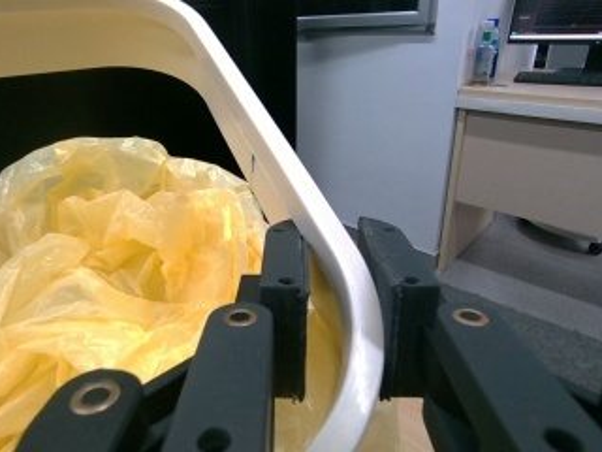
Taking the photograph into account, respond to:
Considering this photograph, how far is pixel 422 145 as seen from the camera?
153.9 cm

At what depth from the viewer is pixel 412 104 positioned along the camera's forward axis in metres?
1.500

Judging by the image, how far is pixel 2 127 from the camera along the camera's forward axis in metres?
1.118

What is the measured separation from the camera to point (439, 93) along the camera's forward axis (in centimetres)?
142.1

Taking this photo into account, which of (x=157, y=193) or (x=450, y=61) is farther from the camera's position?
(x=450, y=61)

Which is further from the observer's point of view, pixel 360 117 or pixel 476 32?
pixel 360 117

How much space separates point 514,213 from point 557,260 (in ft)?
1.552

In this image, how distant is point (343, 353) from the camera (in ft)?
0.277

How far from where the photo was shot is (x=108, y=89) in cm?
132.0

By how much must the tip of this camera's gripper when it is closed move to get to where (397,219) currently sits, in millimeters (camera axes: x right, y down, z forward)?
(403, -36, 1626)

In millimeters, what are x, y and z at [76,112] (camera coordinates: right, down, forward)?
(-706, -358, 1263)

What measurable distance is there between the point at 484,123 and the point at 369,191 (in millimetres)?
544

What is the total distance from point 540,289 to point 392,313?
175.6 centimetres

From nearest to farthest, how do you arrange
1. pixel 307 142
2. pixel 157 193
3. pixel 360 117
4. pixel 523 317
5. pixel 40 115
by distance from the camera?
pixel 157 193 → pixel 40 115 → pixel 523 317 → pixel 360 117 → pixel 307 142

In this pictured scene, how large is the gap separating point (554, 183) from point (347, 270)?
1.474 meters

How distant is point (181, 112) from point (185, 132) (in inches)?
3.24

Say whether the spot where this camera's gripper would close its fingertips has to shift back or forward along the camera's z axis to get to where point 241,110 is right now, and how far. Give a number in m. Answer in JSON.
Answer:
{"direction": "forward", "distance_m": 0.054}

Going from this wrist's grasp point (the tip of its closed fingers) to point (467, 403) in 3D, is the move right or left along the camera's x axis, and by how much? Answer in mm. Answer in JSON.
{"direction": "right", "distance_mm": 17}

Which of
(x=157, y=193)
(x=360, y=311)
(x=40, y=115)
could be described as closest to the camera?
(x=360, y=311)

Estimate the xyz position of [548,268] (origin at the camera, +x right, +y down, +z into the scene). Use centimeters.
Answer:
(101.2, 17.3, 167.9)

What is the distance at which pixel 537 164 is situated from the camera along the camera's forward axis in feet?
4.365

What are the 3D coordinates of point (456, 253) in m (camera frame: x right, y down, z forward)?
(0.669, 0.118, 1.770)

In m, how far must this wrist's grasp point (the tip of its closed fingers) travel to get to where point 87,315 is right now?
0.109

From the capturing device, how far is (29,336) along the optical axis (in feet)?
0.491

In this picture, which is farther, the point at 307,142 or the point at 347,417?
the point at 307,142

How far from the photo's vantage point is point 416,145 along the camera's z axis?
155.1 centimetres

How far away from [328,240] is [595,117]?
1383mm
